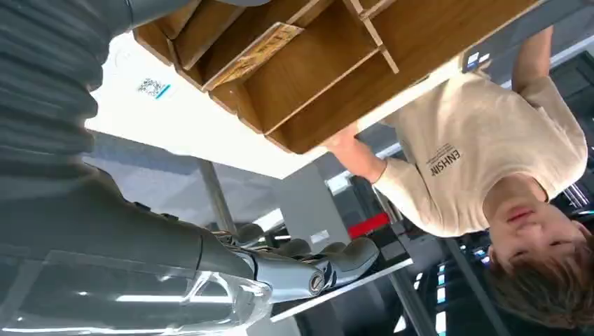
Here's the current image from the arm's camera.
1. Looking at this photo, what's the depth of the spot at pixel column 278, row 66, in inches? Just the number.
9
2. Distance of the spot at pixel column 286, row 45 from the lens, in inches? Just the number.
9
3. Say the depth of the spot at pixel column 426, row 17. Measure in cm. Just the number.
20
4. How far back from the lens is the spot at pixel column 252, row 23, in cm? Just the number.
17
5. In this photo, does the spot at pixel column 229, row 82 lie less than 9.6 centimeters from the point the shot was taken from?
no
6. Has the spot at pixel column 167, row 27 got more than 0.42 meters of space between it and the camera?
no
